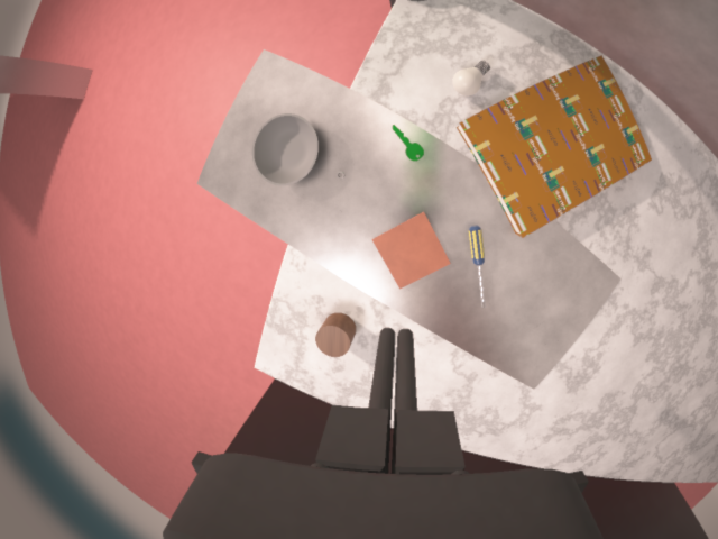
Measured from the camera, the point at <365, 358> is 48 cm away.
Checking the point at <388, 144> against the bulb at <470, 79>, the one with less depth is the bulb at <470, 79>.
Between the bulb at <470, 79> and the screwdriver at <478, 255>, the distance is 22 cm.
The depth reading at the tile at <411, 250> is 41 cm.
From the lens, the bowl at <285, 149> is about 41 cm away.
